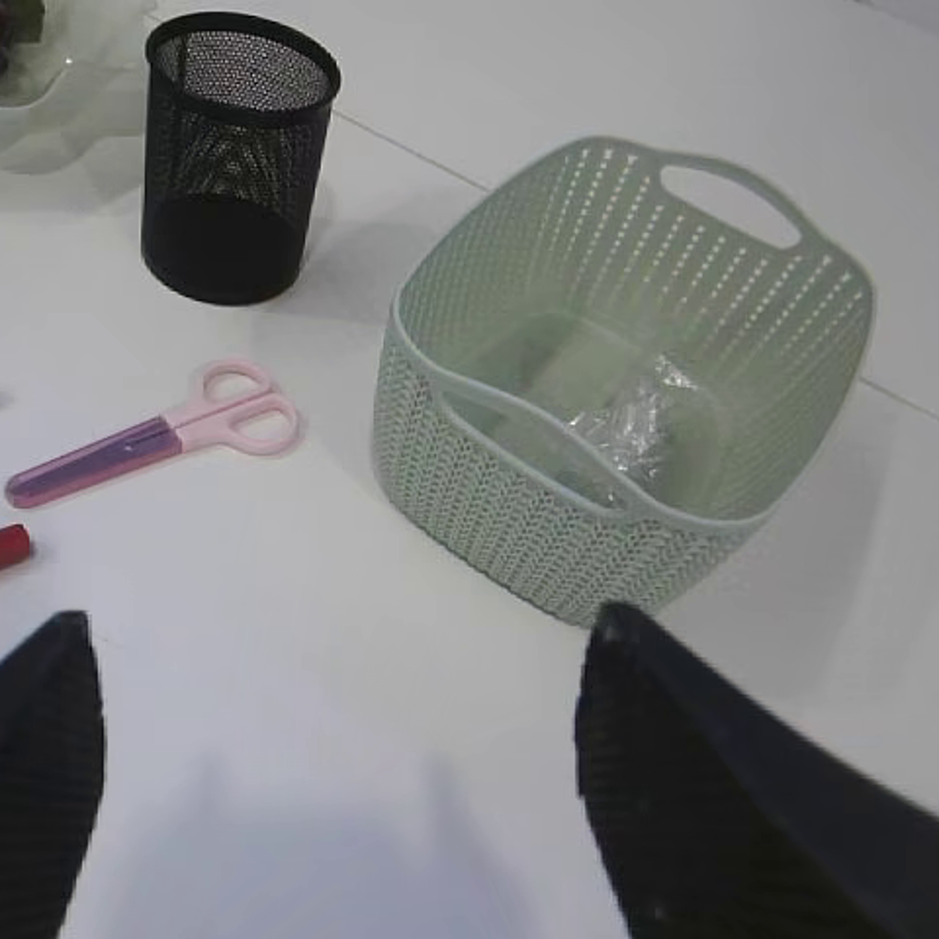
**From the camera's view, if a tape measure were pulled out from the pink scissors to reach the gripper, which way would it extend, left or right? Format: JSON**
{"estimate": "right"}

**If you guide a person sharing the camera's view toward the pink scissors by clock directions, with 12 straight ahead, is it closer to 3 o'clock or 9 o'clock? Format: JSON**
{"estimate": "9 o'clock"}

